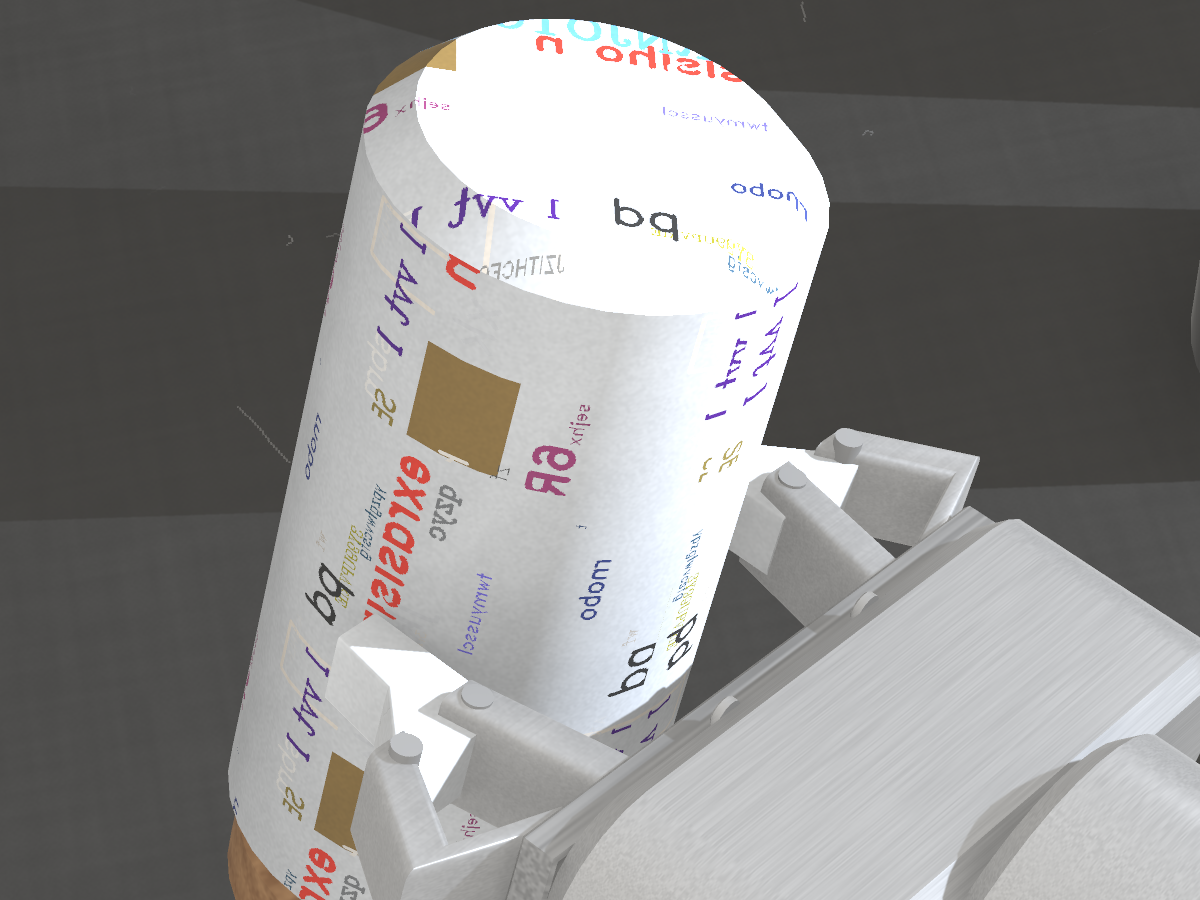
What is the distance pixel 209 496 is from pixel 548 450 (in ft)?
1.523

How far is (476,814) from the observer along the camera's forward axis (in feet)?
1.698

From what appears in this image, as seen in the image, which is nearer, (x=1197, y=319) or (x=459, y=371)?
(x=459, y=371)

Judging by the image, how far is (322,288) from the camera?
995mm

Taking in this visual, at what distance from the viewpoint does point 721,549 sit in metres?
0.534

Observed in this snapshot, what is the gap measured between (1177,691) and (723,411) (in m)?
0.081

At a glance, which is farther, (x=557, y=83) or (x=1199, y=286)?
(x=1199, y=286)

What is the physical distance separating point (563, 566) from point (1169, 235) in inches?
20.28

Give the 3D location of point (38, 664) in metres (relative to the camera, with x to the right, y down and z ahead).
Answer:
(-0.139, 0.053, 0.924)

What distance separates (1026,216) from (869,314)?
55mm

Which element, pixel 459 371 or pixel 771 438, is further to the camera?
pixel 771 438

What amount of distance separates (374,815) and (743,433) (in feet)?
0.239

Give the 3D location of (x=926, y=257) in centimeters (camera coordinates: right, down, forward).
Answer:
(8.7, -5.1, 99.6)

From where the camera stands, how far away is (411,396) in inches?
19.78

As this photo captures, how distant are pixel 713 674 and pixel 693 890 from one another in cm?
43.6

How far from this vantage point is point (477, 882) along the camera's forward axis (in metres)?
0.495

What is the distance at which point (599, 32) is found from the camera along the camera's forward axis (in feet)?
1.719

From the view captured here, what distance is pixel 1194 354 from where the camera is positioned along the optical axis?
972 millimetres

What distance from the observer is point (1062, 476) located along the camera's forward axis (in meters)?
0.950

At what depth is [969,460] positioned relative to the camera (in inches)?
22.72

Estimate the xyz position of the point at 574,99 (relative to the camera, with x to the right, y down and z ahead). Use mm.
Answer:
(-3, -48, 510)
